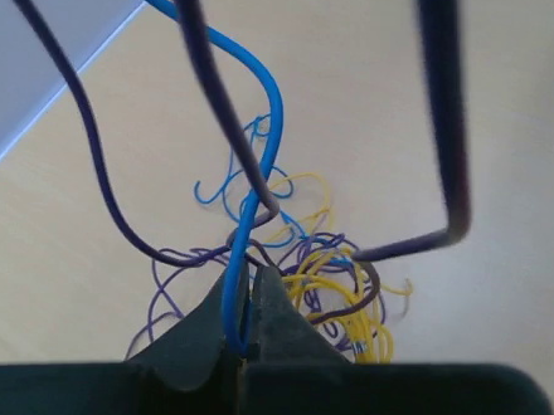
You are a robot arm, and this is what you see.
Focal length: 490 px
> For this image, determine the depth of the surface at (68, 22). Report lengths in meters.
0.421
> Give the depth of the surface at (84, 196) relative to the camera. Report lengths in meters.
0.371
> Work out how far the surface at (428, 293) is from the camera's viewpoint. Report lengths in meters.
0.289
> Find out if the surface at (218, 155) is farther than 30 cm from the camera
yes
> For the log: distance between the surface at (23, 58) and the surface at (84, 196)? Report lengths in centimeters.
13.3
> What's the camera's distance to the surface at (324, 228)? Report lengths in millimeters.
323
